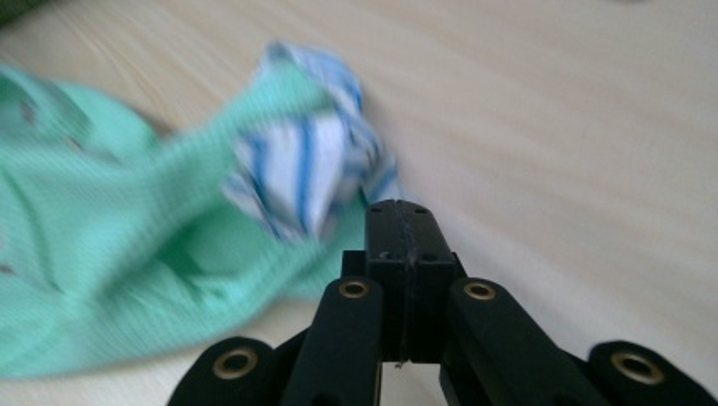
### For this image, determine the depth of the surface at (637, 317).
13.3 cm

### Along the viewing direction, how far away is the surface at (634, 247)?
14.4 cm

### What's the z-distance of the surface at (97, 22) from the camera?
24.9 cm

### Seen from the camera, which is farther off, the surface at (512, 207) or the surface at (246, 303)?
The surface at (512, 207)

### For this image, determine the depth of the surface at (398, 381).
13.0 cm

